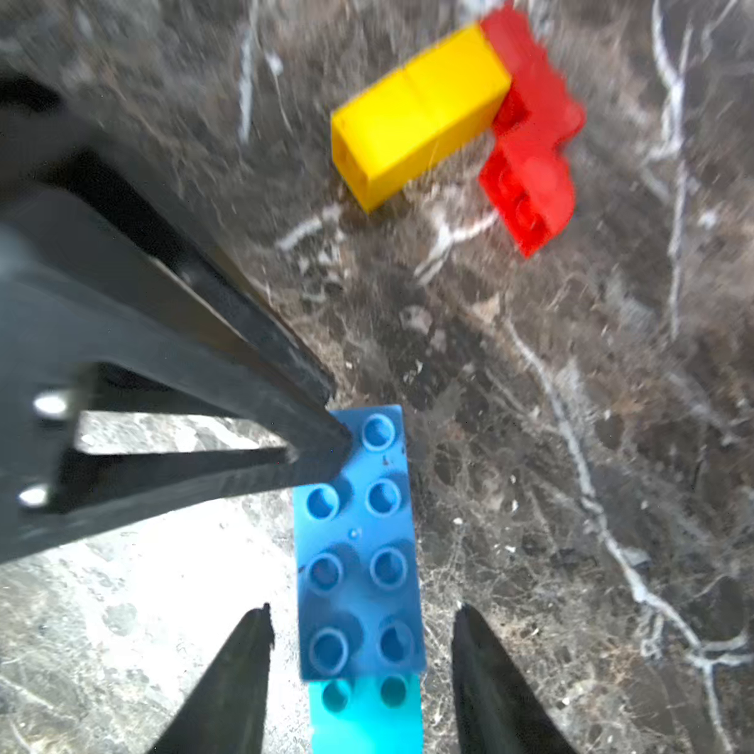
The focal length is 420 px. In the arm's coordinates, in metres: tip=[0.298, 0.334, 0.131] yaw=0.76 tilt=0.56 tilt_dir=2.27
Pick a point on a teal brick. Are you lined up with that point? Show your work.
Teal brick: pixel (367, 717)
Going straight down, the gripper lands at: (354, 613)
Offset right in the image ≈ 0.003 m
Offset up in the image ≈ -0.023 m
Image right, in the arm's axes = (cos(yaw), sin(yaw)) = (cos(0.76), sin(0.76)) = (0.725, 0.689)
Image up, in the arm's axes = (-sin(yaw), cos(yaw)) = (-0.689, 0.725)
Move = offset right · image right + offset up · image up = 0.003 · (0.725, 0.689) + (-0.023) · (-0.689, 0.725) = (0.018, -0.015) m
Goal = tip + move = (0.298, 0.334) + (0.018, -0.015) = (0.316, 0.319) m
Distance to move = √(0.018² + (-0.015)²) = 0.023 m
Lined up (within 0.02 m)? 0.023 ≥ 0.02, so no
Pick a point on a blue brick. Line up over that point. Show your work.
Blue brick: pixel (355, 541)
Going straight down, the gripper lands at: (354, 613)
Offset right in the image ≈ 0.001 m
Offset up in the image ≈ 0.016 m
Image right, in the arm's axes = (cos(yaw), sin(yaw)) = (cos(0.76), sin(0.76)) = (0.725, 0.689)
Image up, in the arm's axes = (-sin(yaw), cos(yaw)) = (-0.689, 0.725)
Move = offset right · image right + offset up · image up = 0.001 · (0.725, 0.689) + 0.016 · (-0.689, 0.725) = (-0.010, 0.012) m
Goal = tip + move = (0.298, 0.334) + (-0.010, 0.012) = (0.288, 0.346) m
Distance to move = √((-0.010)² + 0.012²) = 0.016 m
Lined up to begin with (within 0.02 m)? 0.016 < 0.02, so yes
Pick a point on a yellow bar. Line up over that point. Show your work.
Yellow bar: pixel (416, 118)
Going straight down, the gripper lands at: (354, 613)
Offset right in the image ≈ 0.029 m
Offset up in the image ≈ 0.170 m
Image right, in the arm's axes = (cos(yaw), sin(yaw)) = (cos(0.76), sin(0.76)) = (0.725, 0.689)
Image up, in the arm's axes = (-sin(yaw), cos(yaw)) = (-0.689, 0.725)
Move = offset right · image right + offset up · image up = 0.029 · (0.725, 0.689) + 0.170 · (-0.689, 0.725) = (-0.096, 0.143) m
Goal = tip + move = (0.298, 0.334) + (-0.096, 0.143) = (0.202, 0.477) m
Distance to move = √((-0.096)² + 0.143²) = 0.172 m
Lined up to begin with (within 0.02 m)? 0.172 ≥ 0.02, so no
